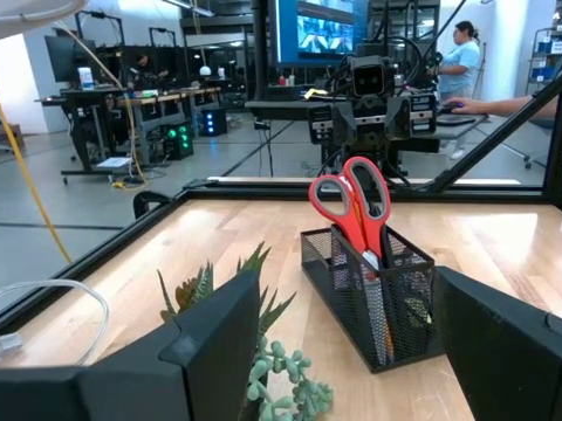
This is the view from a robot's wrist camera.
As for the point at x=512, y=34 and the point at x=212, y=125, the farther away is the point at x=212, y=125.
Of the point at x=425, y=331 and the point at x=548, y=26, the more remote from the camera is the point at x=548, y=26.
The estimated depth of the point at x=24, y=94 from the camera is 4.7 m.
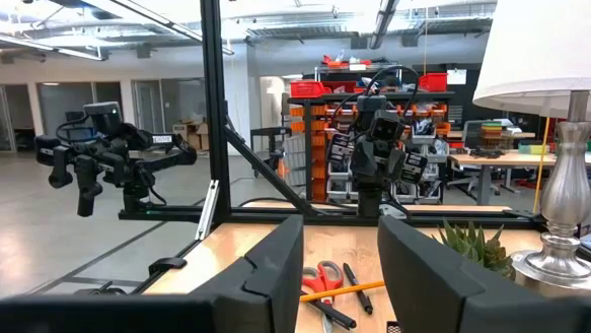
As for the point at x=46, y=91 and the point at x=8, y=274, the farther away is the point at x=46, y=91.
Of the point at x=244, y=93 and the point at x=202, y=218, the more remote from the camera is the point at x=244, y=93.
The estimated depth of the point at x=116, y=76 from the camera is 5.3 m.
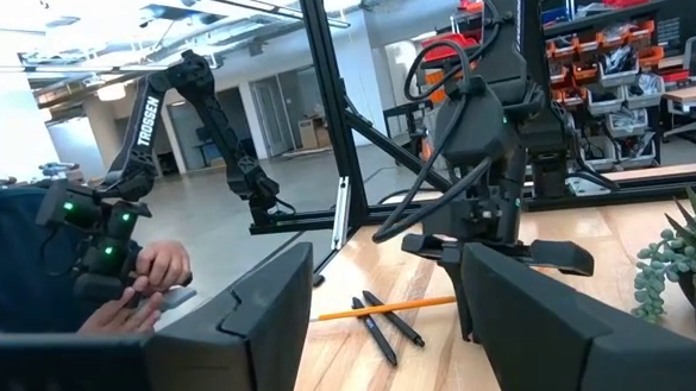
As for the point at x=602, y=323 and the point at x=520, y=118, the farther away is the point at x=520, y=118.
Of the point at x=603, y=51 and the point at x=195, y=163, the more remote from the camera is the point at x=195, y=163.
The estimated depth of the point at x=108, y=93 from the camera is 4.8 m.
